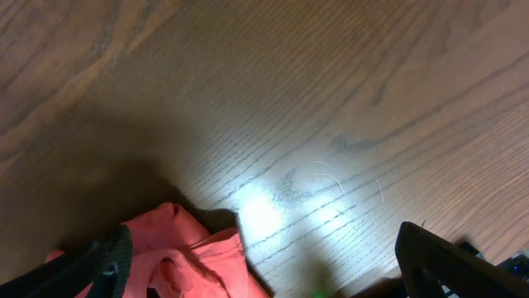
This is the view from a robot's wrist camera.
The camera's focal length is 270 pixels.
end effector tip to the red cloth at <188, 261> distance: 193 millimetres
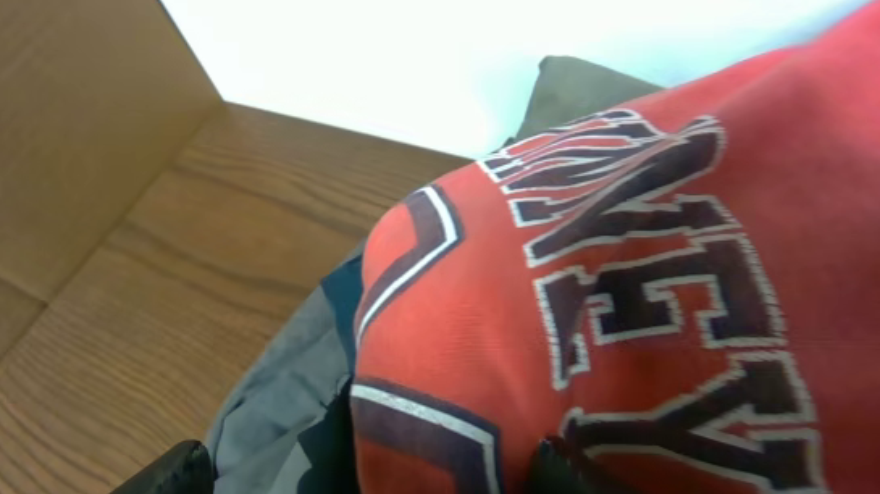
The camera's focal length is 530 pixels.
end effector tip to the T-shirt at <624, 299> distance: 62 millimetres
